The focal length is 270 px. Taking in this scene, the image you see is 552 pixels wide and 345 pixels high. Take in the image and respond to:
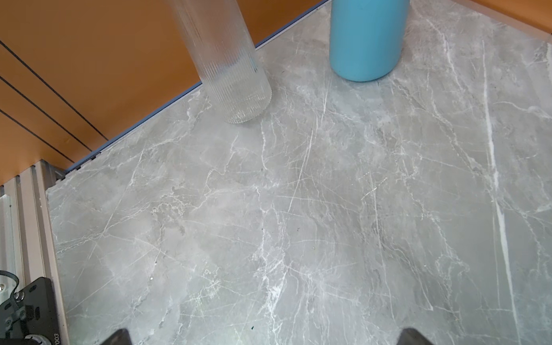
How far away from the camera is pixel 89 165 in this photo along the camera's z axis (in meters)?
0.43

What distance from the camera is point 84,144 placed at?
0.48m

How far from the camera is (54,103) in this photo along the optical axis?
416 millimetres

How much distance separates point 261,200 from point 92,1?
0.35 meters

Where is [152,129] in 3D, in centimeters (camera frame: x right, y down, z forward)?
(-20.6, -6.5, 43.9)

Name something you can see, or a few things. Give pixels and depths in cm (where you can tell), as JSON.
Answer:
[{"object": "blue vase", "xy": [368, 21], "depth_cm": 33.0}, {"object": "clear ribbed glass vase", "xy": [223, 53]}]

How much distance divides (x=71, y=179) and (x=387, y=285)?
1.565 feet

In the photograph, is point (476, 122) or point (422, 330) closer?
point (422, 330)

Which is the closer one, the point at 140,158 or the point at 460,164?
the point at 460,164

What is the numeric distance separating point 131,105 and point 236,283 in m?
0.38

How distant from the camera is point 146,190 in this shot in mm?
380

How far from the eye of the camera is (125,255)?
1.101 feet

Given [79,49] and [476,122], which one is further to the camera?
[79,49]

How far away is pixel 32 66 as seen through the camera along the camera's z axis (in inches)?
14.70

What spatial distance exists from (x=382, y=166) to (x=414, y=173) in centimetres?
3.6

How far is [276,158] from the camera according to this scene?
0.37 meters

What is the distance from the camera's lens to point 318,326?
0.853ft

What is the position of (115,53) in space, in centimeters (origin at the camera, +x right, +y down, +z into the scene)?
(-25.5, -17.5, 42.5)
